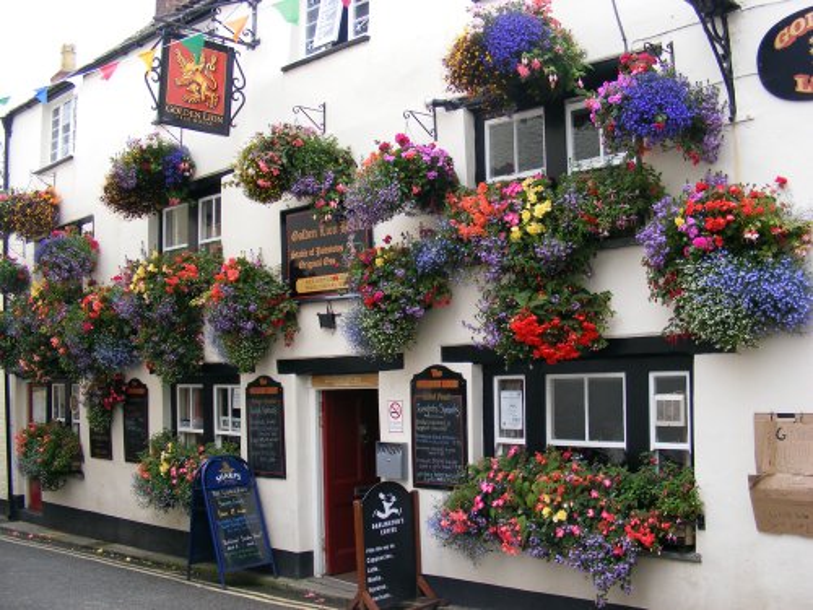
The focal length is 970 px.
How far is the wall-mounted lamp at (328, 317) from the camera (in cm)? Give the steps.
Endpoints: (328, 300), (328, 330)
Actual span ≈ 31.7 cm
Span in the image = 330 - 300 = 30 px
Distance from the camera = focal length · actual span / span in the image = 970 · 31.7 / 30 = 1025.0 cm
